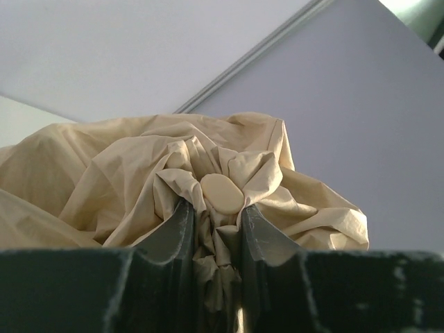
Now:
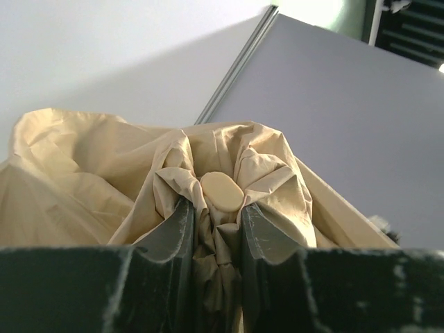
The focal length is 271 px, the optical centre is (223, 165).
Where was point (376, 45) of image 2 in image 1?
[440, 54]
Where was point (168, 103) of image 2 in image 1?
[202, 42]
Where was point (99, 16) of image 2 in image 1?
out of view
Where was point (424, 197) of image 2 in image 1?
[416, 228]
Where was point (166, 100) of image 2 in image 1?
[201, 39]
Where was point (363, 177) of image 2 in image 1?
[366, 187]
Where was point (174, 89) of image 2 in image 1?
[213, 29]
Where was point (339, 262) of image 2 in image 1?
on the gripper
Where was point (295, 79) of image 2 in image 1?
[341, 63]
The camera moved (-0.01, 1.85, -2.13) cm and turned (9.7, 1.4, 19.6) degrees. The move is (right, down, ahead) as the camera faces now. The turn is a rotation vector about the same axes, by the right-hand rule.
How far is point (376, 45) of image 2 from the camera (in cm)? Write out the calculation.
Same point in image 1: (440, 54)
Lens distortion: small
With the camera's turn undone = (440, 54) rotated by (-9.7, -1.4, -19.6) degrees = (377, 47)
Shift in y = 47 - 45 = 2 px, too small to triangulate
Estimated depth ≈ 257.0 cm
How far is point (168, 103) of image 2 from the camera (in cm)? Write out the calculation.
Same point in image 1: (202, 42)
Lens distortion: small
With the camera's turn undone = (202, 42) rotated by (-9.7, -1.4, -19.6) degrees = (166, 107)
Shift in y = 107 - 103 = 4 px, too small to triangulate
Estimated depth ≈ 84.1 cm
